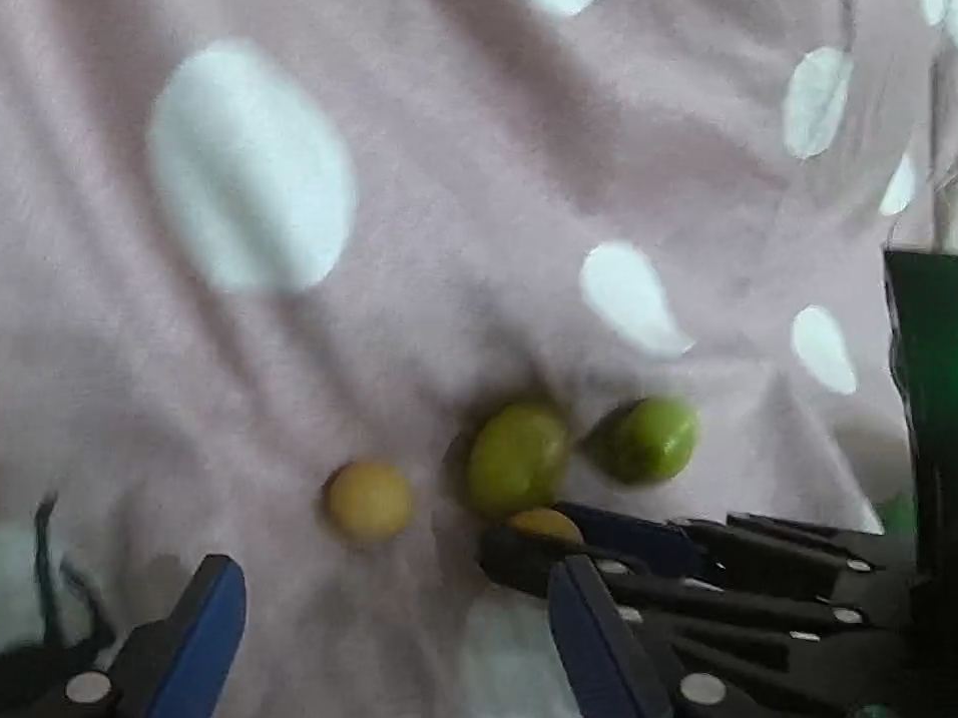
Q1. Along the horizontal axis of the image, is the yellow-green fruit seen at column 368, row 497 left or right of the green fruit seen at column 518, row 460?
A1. left

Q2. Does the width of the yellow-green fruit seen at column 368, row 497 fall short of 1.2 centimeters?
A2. no

